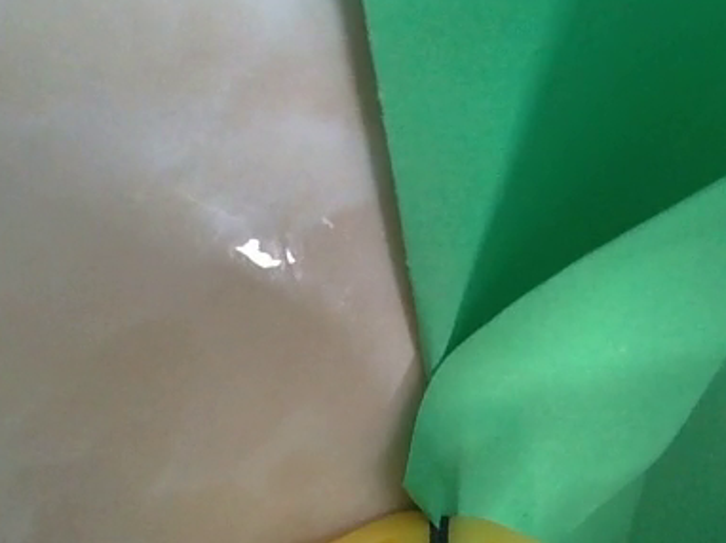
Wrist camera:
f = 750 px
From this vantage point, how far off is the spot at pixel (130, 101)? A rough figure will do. Close to 54 mm.
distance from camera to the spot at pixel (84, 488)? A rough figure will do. The spot at pixel (84, 488) sits about 65 mm away.
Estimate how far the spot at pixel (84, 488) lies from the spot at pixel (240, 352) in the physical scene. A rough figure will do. I'd say 17 mm.
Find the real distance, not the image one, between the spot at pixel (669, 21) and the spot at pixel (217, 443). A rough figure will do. I get 64 mm.
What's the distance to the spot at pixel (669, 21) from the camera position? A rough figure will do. Roughly 78 mm from the viewpoint.
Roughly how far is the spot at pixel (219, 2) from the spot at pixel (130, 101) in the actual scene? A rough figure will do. It's about 10 mm.
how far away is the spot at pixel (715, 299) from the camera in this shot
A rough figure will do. About 104 mm.
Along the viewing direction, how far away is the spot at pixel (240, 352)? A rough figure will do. The camera is 68 mm from the spot at pixel (240, 352).
